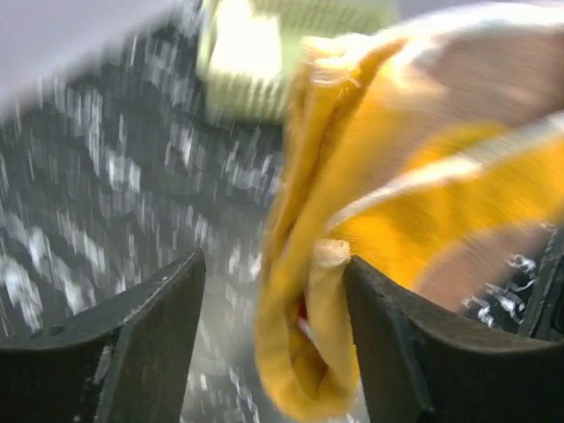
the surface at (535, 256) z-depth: 55 cm.
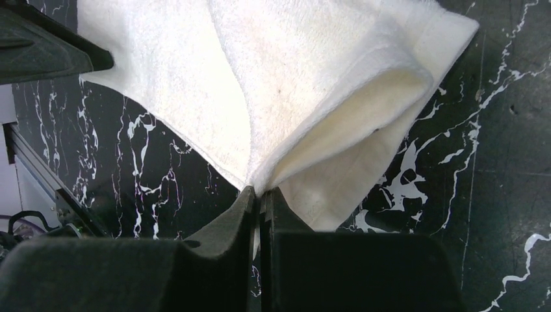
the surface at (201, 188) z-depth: 25 cm.
